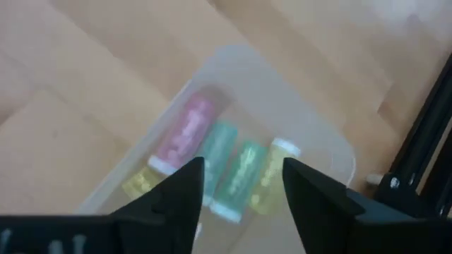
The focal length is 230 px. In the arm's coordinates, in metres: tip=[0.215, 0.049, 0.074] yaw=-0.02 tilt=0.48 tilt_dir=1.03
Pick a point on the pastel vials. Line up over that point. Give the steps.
Pastel vials: at (220, 164)
Spot straight below the gripper: (212, 154)
Gap right in the image ≈ 0.007 m
Gap up in the image ≈ -0.009 m
Image right, in the arm's axes = (cos(yaw), sin(yaw)) = (cos(-0.02), sin(-0.02)) = (1.000, -0.020)
Image up, in the arm's axes = (-sin(yaw), cos(yaw)) = (0.020, 1.000)
Move = gap right × image right + gap up × image up = 0.007 × (1.000, -0.020) + (-0.009) × (0.020, 1.000) = (0.007, -0.009) m
Target = tip + move = (0.215, 0.049) + (0.007, -0.009) = (0.222, 0.040) m
Length of the move = √(0.007² + (-0.009)²) = 0.011 m
Lined up before the move (within 0.02 m)? 0.011 < 0.02, so yes
